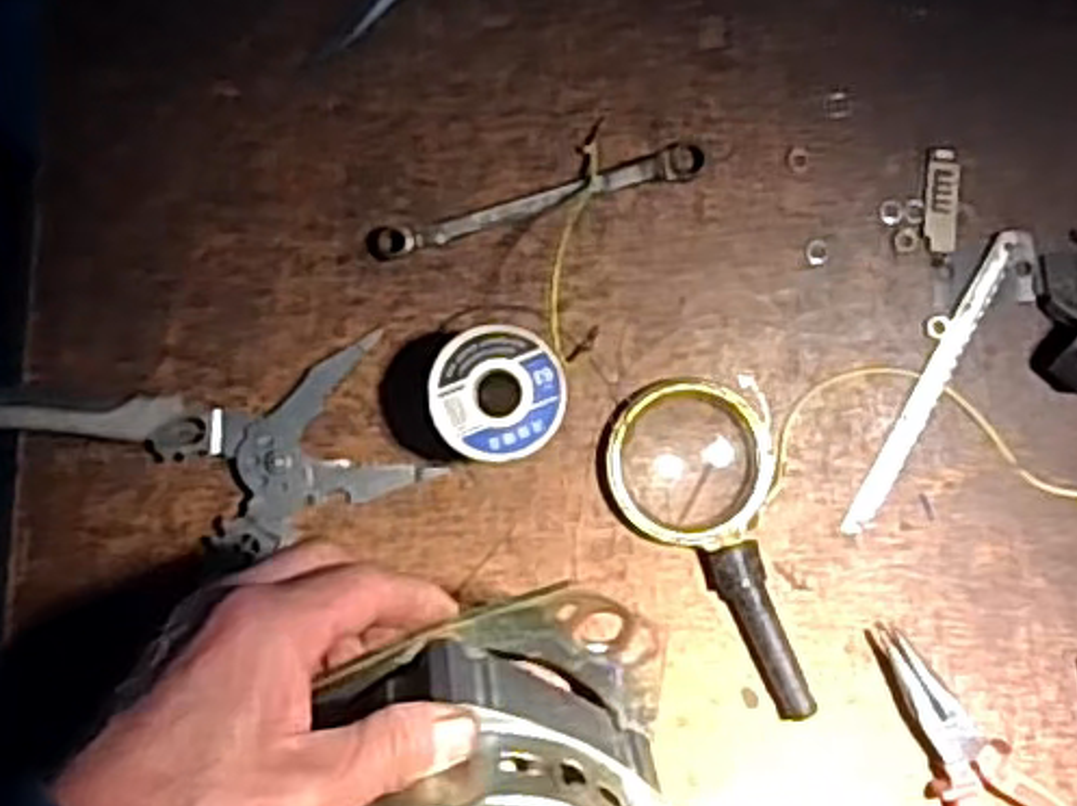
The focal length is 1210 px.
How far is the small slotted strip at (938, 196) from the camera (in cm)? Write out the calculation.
Opposite edges: (942, 146), (939, 260)
Physical size across the view ≈ 4.9 cm
Size in pixels = sqrt((942 - 939)^2 + (260 - 146)^2) = 114 px
Depth = focal length * physical size / size in pixels = 1210 * 4.9 / 114 = 52.0 cm
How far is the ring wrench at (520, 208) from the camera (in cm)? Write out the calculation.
Opposite edges: (365, 246), (706, 155)
Physical size across the view ≈ 14.7 cm
Size in pixels = sqrt((706 - 365)^2 + (246 - 155)^2) = 353 px
Depth = focal length * physical size / size in pixels = 1210 * 14.7 / 353 = 50.4 cm
